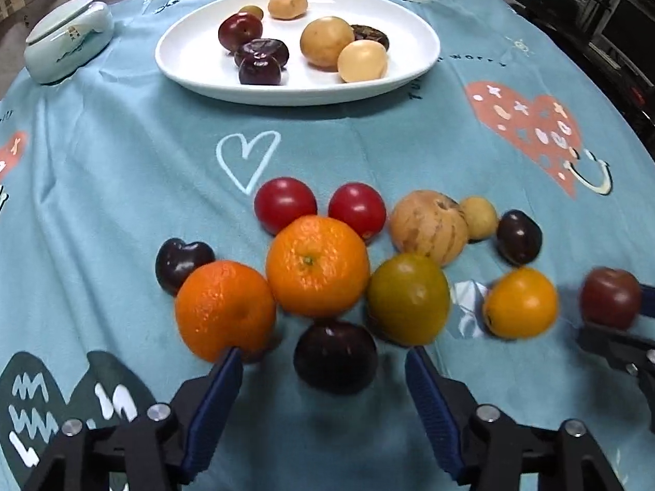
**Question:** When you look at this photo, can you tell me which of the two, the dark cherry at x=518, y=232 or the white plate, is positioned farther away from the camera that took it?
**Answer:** The white plate

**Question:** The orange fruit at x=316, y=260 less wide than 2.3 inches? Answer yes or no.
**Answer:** Yes

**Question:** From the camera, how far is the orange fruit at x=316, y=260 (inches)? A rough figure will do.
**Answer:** Approximately 5 inches

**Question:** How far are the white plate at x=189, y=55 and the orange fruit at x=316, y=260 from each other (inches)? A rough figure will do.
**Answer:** Approximately 10 inches

